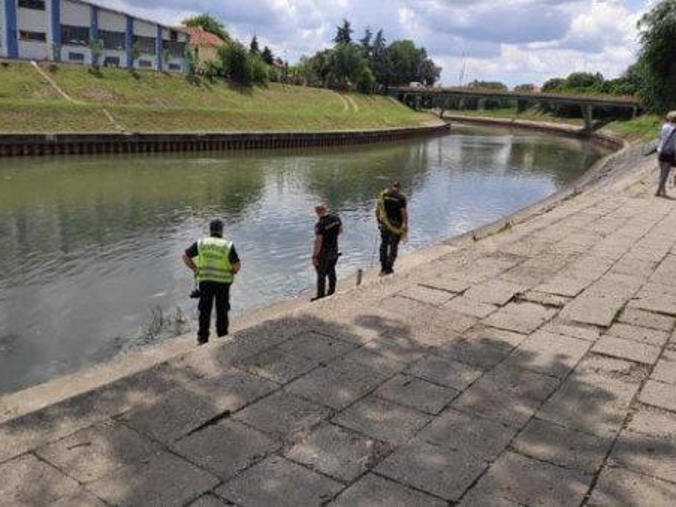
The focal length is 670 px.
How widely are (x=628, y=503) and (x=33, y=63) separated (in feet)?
164

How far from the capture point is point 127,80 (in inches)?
1942

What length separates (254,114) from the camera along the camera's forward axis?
45.7m

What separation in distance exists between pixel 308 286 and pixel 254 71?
2174 inches

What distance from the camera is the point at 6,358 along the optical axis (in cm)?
844

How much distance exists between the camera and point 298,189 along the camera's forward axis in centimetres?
2571

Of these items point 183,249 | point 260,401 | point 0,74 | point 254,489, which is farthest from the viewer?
point 0,74

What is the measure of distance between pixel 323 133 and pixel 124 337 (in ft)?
126

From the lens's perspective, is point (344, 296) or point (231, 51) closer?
point (344, 296)

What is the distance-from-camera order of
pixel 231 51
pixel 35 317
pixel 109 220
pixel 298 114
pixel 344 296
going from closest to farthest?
1. pixel 344 296
2. pixel 35 317
3. pixel 109 220
4. pixel 298 114
5. pixel 231 51

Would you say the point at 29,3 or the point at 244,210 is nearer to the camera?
the point at 244,210

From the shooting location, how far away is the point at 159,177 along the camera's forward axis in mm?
26592

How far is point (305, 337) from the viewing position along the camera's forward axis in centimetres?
566

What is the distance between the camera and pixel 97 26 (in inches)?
2369

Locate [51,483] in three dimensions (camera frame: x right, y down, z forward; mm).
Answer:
(-1476, 1187, 3427)

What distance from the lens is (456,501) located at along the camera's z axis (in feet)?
11.3

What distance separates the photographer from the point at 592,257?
9212mm

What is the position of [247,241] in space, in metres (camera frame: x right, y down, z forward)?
(-2.17, -0.29, 15.97)

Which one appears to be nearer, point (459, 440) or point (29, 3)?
point (459, 440)

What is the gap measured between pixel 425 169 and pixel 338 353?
31997 millimetres

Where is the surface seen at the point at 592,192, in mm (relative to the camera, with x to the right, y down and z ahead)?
(6896, -1659, 18063)

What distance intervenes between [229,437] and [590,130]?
81.7 metres

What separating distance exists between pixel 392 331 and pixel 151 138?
31.7 metres
